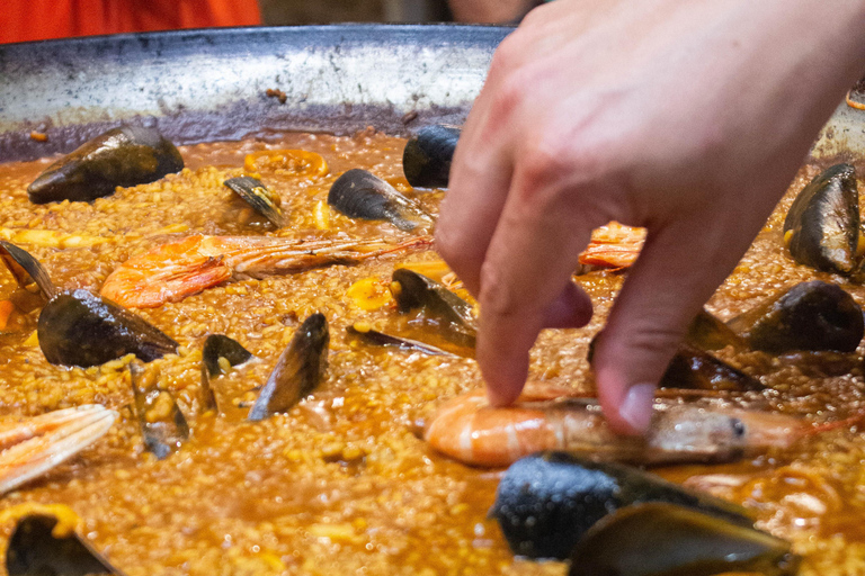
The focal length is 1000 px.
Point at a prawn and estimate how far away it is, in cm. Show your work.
Position in the image: (594, 434)
Endpoints: (428, 428), (803, 434)
Size in pixels = √((803 - 428)² + (434 - 428)²) = 375 px
Real size ≈ 13.2 cm
Depth = focal length × real size / size in pixels = 1000 × 13.2 / 375 = 35.2 cm
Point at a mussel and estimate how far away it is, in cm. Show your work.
Position in the image: (582, 500)
Endpoints: (492, 506), (740, 506)
Size in pixels = 740 - 492 = 248 px
Real size ≈ 7.7 cm
Depth = focal length × real size / size in pixels = 1000 × 7.7 / 248 = 31.0 cm
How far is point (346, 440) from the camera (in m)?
0.39
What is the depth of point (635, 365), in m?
0.31
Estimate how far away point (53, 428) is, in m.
0.38
